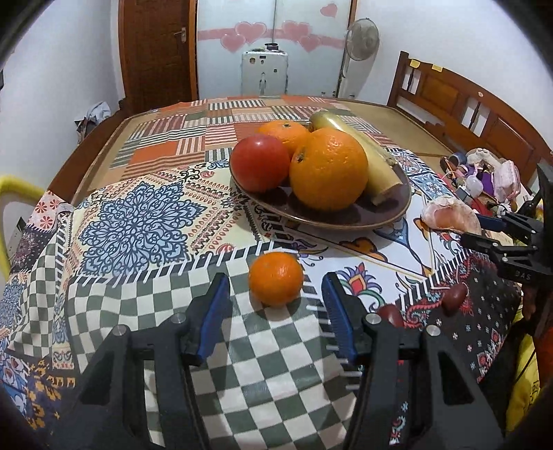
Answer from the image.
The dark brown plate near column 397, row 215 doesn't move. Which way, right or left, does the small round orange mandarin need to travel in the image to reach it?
right
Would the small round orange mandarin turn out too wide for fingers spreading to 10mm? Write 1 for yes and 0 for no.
1
